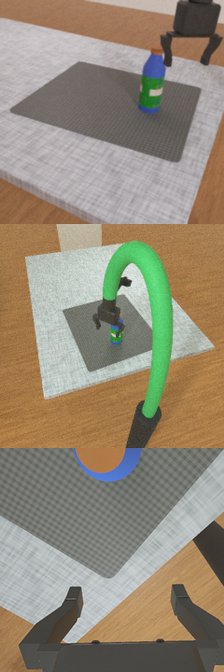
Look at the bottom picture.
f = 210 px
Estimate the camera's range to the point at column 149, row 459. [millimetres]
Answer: 271 mm
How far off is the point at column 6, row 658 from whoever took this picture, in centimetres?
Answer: 169.1 cm
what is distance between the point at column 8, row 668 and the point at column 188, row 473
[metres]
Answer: 1.993 m
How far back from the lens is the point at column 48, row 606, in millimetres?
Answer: 411 mm
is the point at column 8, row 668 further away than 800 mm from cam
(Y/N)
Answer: Y
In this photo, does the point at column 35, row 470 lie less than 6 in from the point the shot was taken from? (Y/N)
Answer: N
